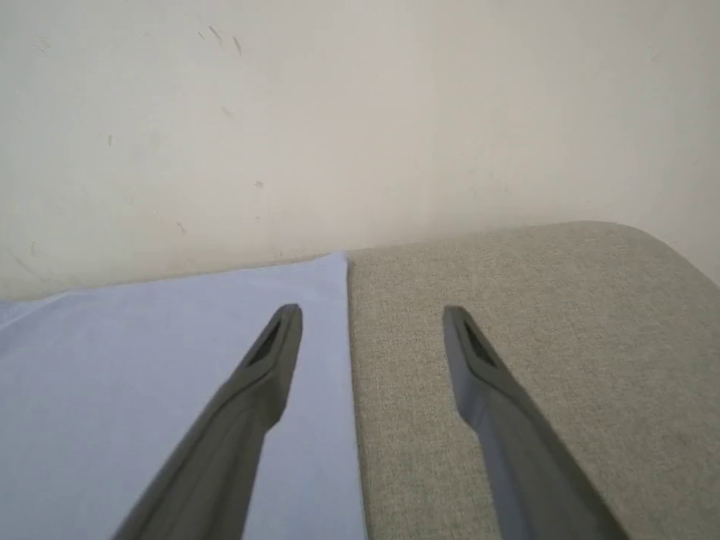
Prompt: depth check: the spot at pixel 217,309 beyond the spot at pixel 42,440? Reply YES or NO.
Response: YES

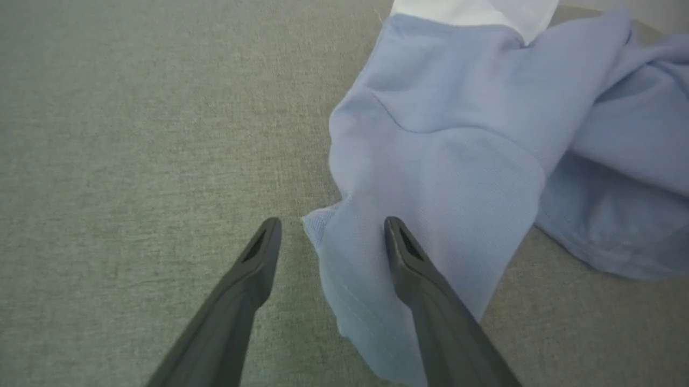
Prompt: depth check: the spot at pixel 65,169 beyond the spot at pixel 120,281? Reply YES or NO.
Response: YES

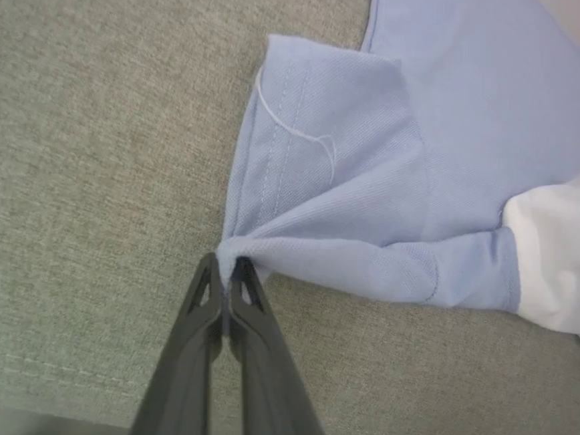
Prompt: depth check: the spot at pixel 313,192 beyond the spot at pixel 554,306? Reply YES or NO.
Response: NO

